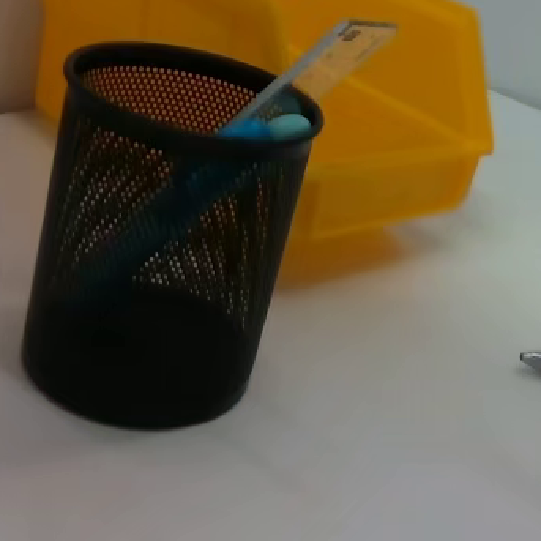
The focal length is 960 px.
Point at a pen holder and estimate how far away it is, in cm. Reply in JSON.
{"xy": [167, 218], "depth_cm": 28.5}
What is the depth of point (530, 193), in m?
0.63
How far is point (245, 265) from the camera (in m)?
0.30
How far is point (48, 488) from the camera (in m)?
0.28
